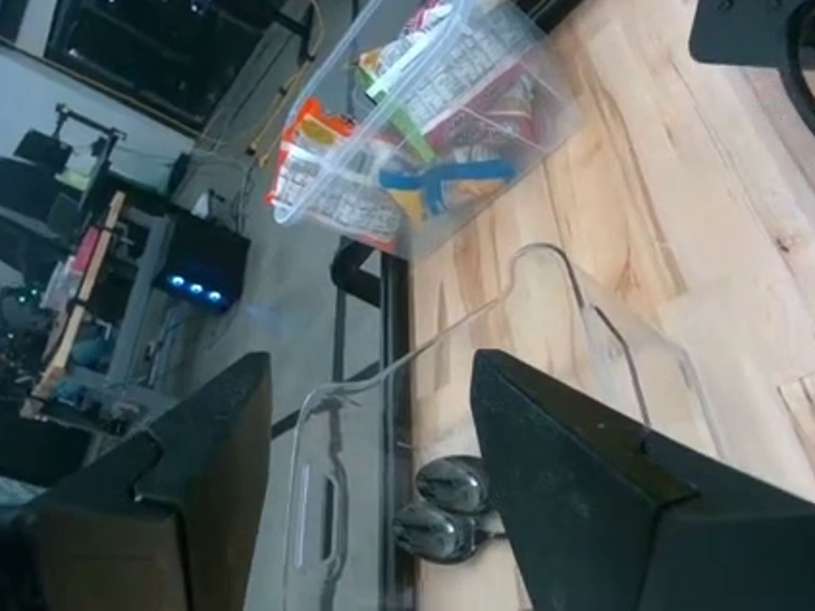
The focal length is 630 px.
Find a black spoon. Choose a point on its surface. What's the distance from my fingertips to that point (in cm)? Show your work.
Where the fingertips would meet: at (381, 379), depth ~ 11.0 cm
Black spoon: at (442, 536), depth ~ 41.2 cm
Forward = object depth - fingertip depth = 41.2 - 11.0 = 30.2 cm
Right of the fingertips ~ 6.8 cm
Down from the fingertips ~ 15.8 cm
Distance = sqrt(forward**2 + right**2 + down**2) = sqrt(30.2**2 + 6.8**2 + 15.8**2) = 34.8 cm
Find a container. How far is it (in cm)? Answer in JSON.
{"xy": [432, 112], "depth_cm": 49.0}
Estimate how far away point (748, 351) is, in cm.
31.5
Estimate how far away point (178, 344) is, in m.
4.01
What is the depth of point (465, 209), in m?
0.56
